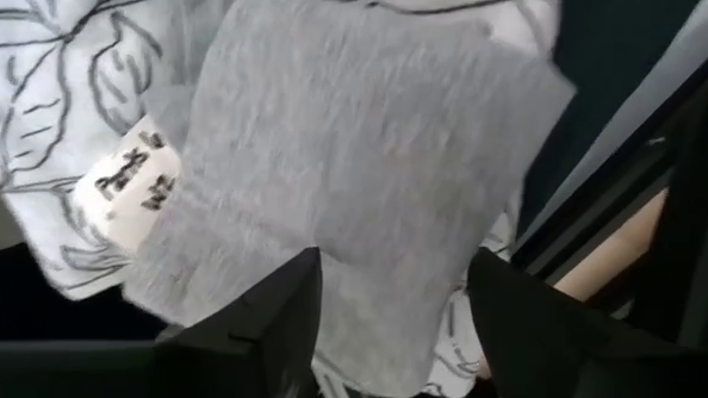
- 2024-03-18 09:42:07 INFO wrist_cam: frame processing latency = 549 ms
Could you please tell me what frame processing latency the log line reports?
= 549 ms
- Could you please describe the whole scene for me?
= A plain grey piece of cloth lies across white fabric printed with dark leaf-like line drawings. A pale tag with dark handwritten-looking marks shows at the left, and two dark gripper fingers reach in from the bottom. Dark areas and dark straight edges fill much of the right side.
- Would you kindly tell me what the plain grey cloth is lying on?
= It is lying on white fabric with a dark leaf-like line pattern.
- Tell me whether pixel (243, 204) is closer to the camera than pixel (689, 118). Answer yes or no.
= Yes
- What's the range from the camera to pixel (260, 114)? In centimetres, please. Leave out the unit.
= 12.6
- Depth to the small grey cloth at (355, 163), please. In centimetres, please. Leave out the unit.
= 11.9
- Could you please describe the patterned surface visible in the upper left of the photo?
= It is white or pale fabric with dark, leaf-like line drawings on it.
- distance from the small grey cloth at (355, 163) to pixel (588, 182)? In centimetres, please. Leave out the unit.
= 13.2
